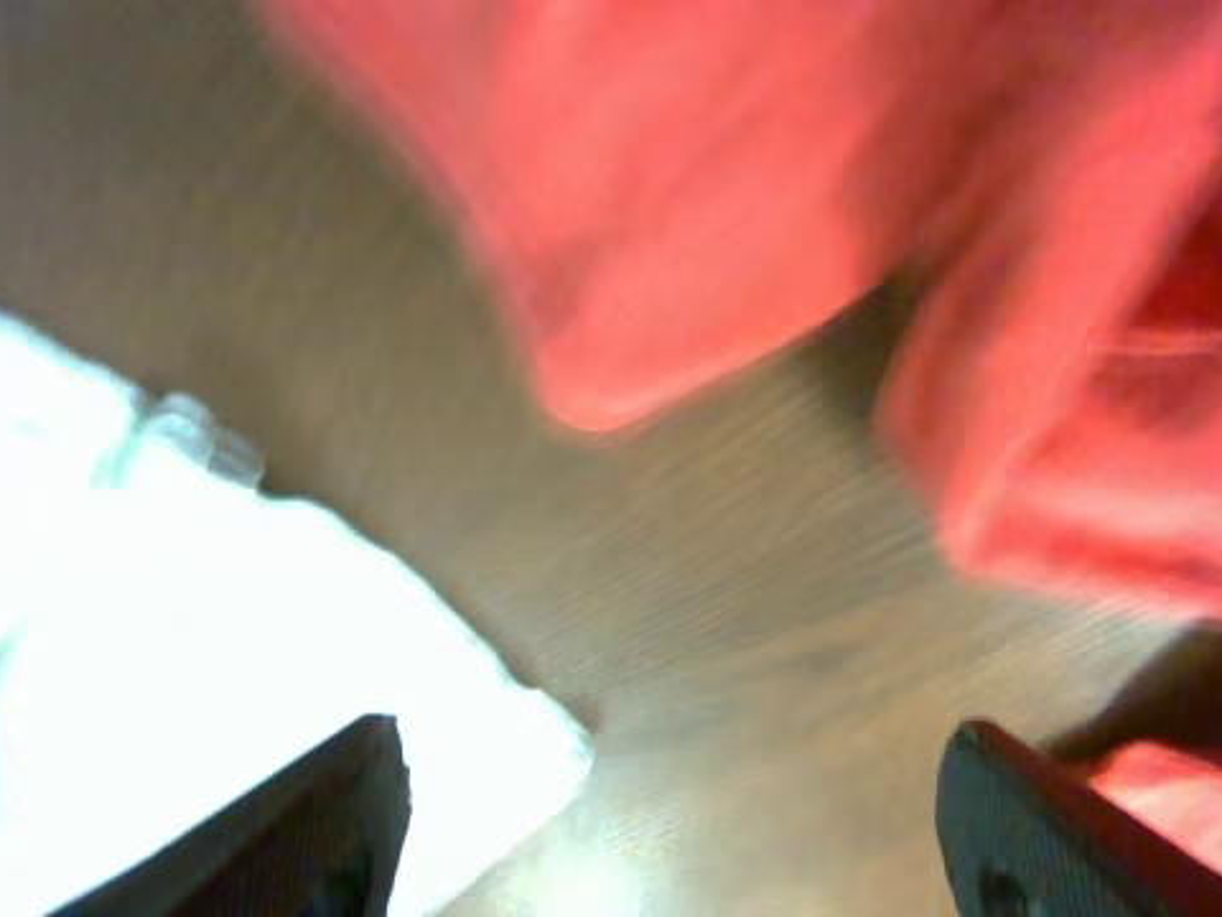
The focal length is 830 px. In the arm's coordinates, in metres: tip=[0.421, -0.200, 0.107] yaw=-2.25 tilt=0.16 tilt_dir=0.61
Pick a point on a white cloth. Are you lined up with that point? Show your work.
White cloth: pixel (105, 597)
Going straight down, the gripper lands at: (747, 425)
Gap right in the picture ≈ -0.200 m
Gap up in the picture ≈ -0.071 m
Picture right, in the arm's axes = (cos(yaw), sin(yaw)) = (cos(-2.25), sin(-2.25)) = (-0.628, -0.778)
Picture up, in the arm's axes = (-sin(yaw), cos(yaw)) = (0.778, -0.628)
Move = gap right × picture right + gap up × picture up = -0.200 × (-0.628, -0.778) + (-0.071) × (0.778, -0.628) = (0.070, 0.200) m
Target = tip + move = (0.421, -0.200) + (0.070, 0.200) = (0.491, 0.000) m
Distance to move = √(0.070² + 0.200²) = 0.212 m
Lined up (within 0.02 m)? 0.212 ≥ 0.02, so no
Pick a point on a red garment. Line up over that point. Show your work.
Red garment: pixel (1179, 179)
Going straight down, the gripper lands at: (747, 425)
Gap right in the picture ≈ 0.056 m
Gap up in the picture ≈ 0.062 m
Picture right, in the arm's axes = (cos(yaw), sin(yaw)) = (cos(-2.25), sin(-2.25)) = (-0.628, -0.778)
Picture up, in the arm's axes = (-sin(yaw), cos(yaw)) = (0.778, -0.628)
Move = gap right × picture right + gap up × picture up = 0.056 × (-0.628, -0.778) + 0.062 × (0.778, -0.628) = (0.013, -0.083) m
Target = tip + move = (0.421, -0.200) + (0.013, -0.083) = (0.434, -0.283) m
Distance to move = √(0.013² + (-0.083)²) = 0.084 m
Lined up already (within 0.02 m)? 0.084 ≥ 0.02, so no
